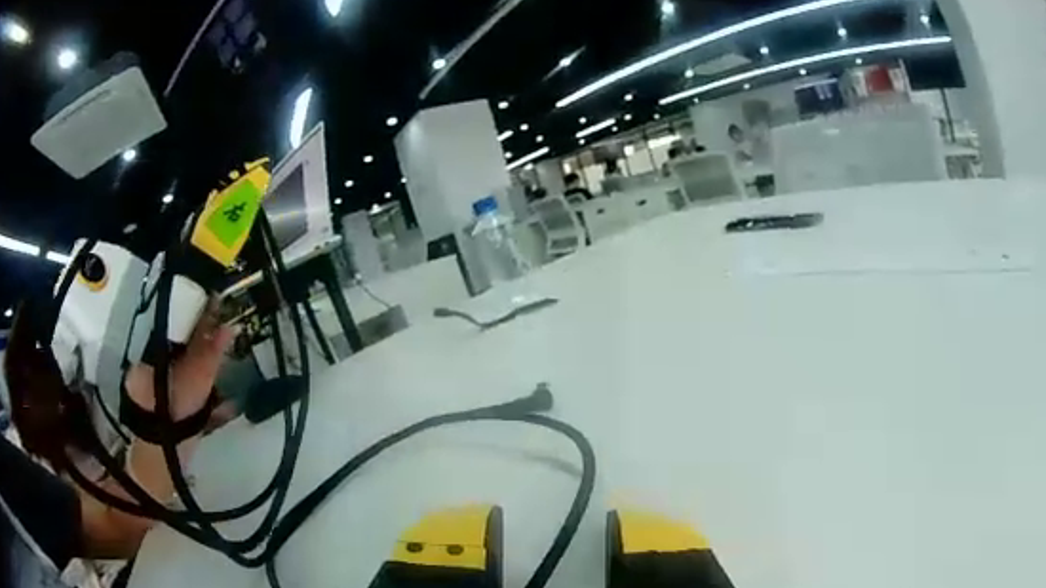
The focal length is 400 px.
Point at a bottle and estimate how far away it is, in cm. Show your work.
Position in the image: (493, 233)
Edges: (481, 201), (511, 281)
Size in the image = sqrt((511 - 481)**2 + (281 - 201)**2) = 85 px
Actual size ~ 11.7 cm
Distance from the camera = focal length * actual size / size in the image = 400 * 11.7 / 85 = 55.1 cm
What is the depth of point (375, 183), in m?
4.951
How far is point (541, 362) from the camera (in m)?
0.302
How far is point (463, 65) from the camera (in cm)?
381.2
